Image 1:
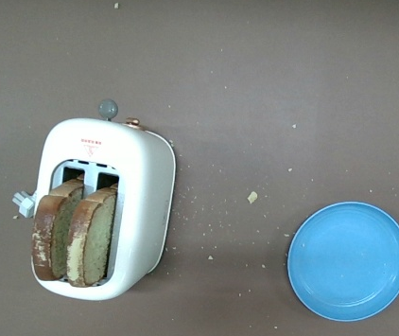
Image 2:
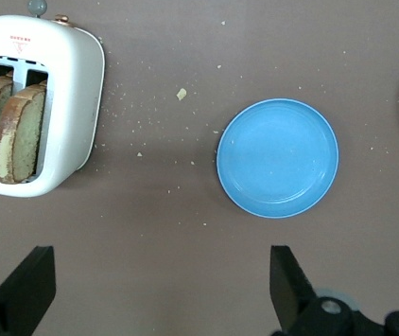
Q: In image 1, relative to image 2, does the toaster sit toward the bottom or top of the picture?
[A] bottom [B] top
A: A
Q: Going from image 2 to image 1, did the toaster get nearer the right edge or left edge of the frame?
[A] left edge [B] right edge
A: B
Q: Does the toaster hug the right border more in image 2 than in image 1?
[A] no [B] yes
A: A
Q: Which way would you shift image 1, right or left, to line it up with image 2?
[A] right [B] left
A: B
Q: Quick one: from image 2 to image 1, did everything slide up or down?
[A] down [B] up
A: A
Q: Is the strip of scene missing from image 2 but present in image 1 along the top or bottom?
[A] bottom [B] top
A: B
